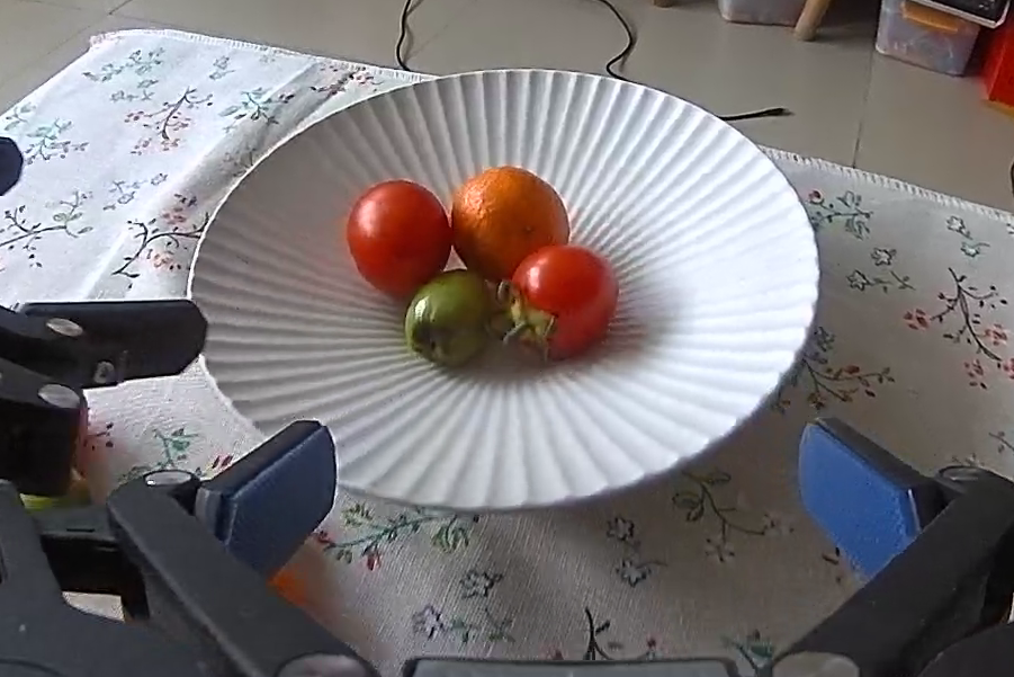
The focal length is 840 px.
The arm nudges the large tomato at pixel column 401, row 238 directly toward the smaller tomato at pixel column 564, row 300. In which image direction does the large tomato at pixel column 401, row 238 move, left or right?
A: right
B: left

A

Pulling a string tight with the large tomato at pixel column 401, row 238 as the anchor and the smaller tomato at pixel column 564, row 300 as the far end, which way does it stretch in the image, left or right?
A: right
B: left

A

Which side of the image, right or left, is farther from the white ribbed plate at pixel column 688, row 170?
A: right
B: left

B

